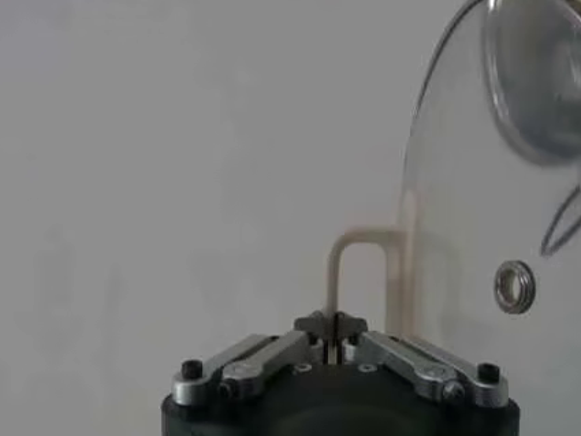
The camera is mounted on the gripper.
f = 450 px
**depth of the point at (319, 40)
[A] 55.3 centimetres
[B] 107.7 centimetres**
A

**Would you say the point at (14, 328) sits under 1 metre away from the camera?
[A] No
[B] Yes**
B

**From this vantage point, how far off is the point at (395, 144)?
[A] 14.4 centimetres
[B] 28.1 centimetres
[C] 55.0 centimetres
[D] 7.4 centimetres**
C

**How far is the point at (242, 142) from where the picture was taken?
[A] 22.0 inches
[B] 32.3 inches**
A

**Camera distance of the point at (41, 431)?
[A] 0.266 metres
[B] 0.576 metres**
B

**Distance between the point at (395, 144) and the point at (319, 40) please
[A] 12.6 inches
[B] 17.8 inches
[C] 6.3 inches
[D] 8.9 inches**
C

